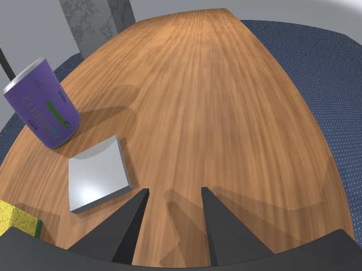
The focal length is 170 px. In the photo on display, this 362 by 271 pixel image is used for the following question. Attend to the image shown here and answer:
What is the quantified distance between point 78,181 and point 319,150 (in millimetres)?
230

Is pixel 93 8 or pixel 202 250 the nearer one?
pixel 202 250

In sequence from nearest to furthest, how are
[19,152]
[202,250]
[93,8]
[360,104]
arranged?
[202,250] → [19,152] → [93,8] → [360,104]

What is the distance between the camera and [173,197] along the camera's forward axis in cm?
12.2

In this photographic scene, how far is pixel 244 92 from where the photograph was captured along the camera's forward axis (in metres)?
0.188

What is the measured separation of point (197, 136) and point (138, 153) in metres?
0.058

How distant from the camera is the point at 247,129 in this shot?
0.151 meters

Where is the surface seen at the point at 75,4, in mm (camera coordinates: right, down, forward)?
(-726, -882, 725)

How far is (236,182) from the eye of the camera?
119mm

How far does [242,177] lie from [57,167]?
0.675 feet

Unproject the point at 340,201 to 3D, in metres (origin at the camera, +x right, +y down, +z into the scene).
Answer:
(0.128, 0.054, 0.083)

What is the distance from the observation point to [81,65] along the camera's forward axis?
0.424m

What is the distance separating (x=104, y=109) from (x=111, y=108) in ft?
0.040

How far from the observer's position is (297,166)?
0.376 ft

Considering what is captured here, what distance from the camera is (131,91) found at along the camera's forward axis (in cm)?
23.7

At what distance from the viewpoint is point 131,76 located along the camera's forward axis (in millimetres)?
276

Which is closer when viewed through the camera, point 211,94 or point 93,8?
point 211,94

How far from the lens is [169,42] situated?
0.371m

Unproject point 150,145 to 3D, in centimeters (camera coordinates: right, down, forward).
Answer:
(-3.0, 0.9, 16.1)

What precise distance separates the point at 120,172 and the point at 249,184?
0.106 metres

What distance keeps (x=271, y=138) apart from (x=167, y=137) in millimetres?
100

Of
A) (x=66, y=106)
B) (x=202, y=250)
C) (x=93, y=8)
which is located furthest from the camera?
(x=93, y=8)
